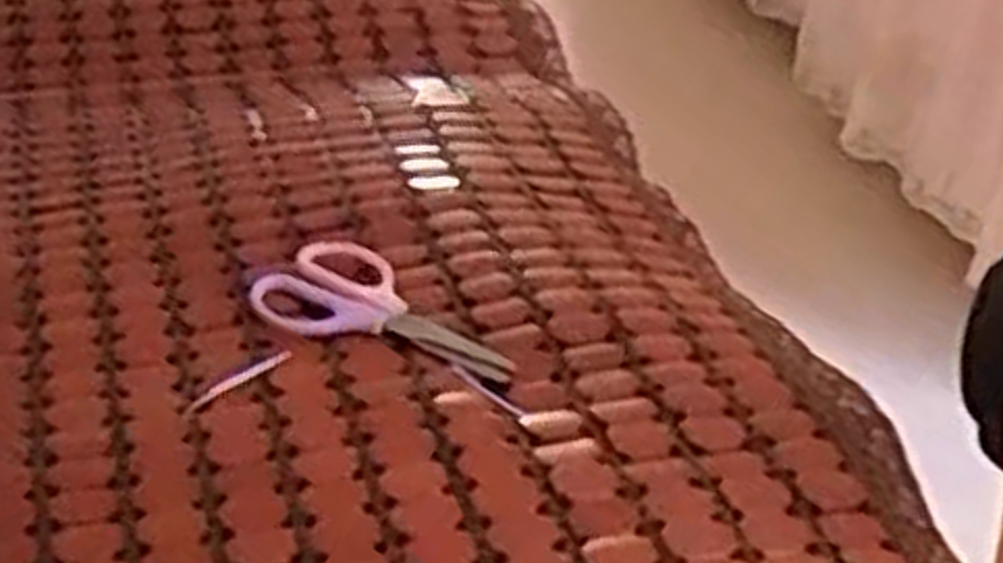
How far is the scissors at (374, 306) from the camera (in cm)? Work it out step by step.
Edge pixels: (245, 297), (514, 365)
Actual size parallel to the image plane ≈ 11.2 cm
Size in pixels = √((514 − 245)² + (365 − 297)²) = 277 px
Focal length ≈ 1570 px
Depth = focal length × actual size / size in pixels = 1570 × 11.2 / 277 = 63.5 cm
